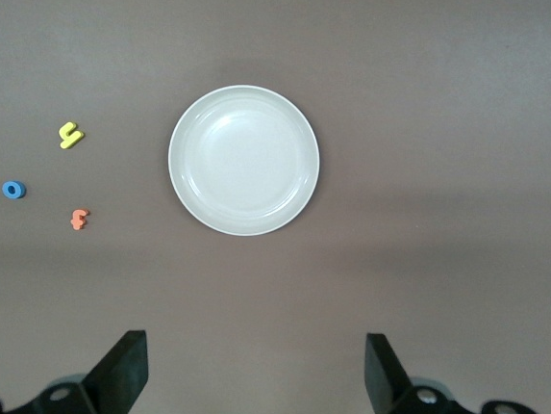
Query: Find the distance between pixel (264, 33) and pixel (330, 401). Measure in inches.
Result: 22.4 in.
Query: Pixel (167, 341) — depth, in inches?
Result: 23.0 in.
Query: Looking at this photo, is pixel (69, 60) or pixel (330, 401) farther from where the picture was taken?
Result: Pixel (330, 401).
